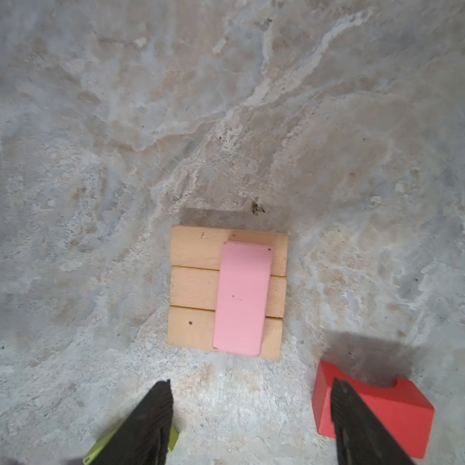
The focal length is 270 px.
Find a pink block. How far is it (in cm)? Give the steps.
Position in the image: (246, 259)
Opposite edges: (235, 352), (248, 243)
Size in pixels = √((248 − 235)² + (352 − 243)²) = 110 px
True size ≈ 6.0 cm
Distance from the camera = focal length × true size ÷ size in pixels = 270 × 6.0 ÷ 110 = 14.7 cm
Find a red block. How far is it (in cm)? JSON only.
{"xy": [399, 405], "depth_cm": 15.1}
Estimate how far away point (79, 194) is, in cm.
19.1
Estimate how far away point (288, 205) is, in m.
0.179
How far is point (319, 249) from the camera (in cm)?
17.9
